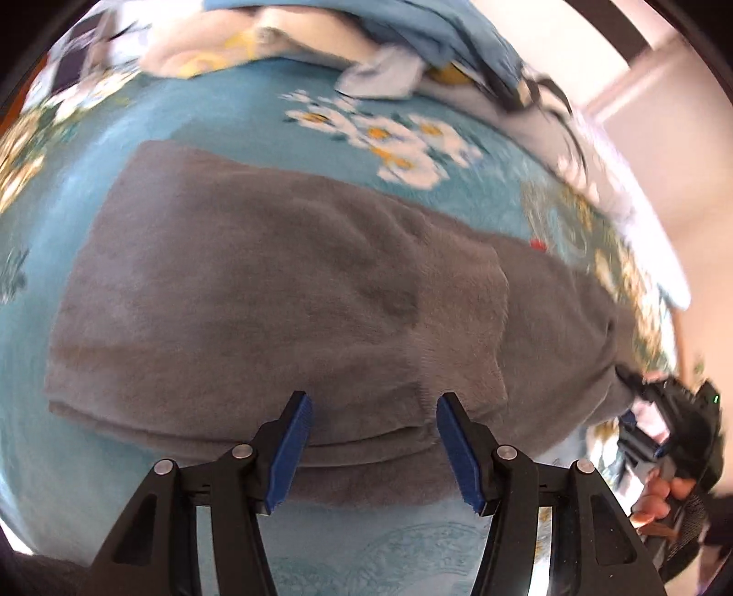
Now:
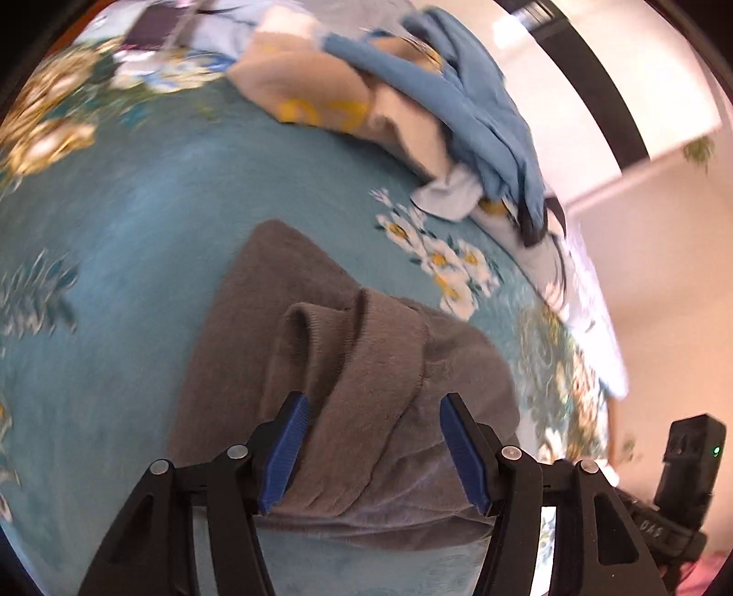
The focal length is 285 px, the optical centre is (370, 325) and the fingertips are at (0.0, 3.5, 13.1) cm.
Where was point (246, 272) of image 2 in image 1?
[124, 185]
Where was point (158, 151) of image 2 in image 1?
[85, 146]
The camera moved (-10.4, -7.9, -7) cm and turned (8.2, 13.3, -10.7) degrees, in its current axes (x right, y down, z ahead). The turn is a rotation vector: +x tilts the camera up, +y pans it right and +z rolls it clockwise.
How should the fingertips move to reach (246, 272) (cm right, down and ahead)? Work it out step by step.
In image 1: (124, 185)
Lens distortion: too large to triangulate
Depth ≈ 16.7 cm
Right of the camera ≈ -7.9 cm
Down from the camera ≈ -3.4 cm
From the fingertips = (right, down, depth) - fingertips = (-7.9, -3.4, 16.7) - (0.0, 3.5, 13.1) = (-7.9, -6.9, 3.6) cm
Between the fingers? no
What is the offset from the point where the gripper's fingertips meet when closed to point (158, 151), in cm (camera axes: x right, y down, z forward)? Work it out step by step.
In image 1: (85, 146)
Lens distortion: too large to triangulate
Depth ≈ 16.0 cm
Right of the camera ≈ -18.5 cm
Down from the camera ≈ -15.1 cm
From the fingertips = (right, down, depth) - fingertips = (-18.5, -15.1, 16.0) - (0.0, 3.5, 13.1) = (-18.5, -18.6, 2.9) cm
Between the fingers? no
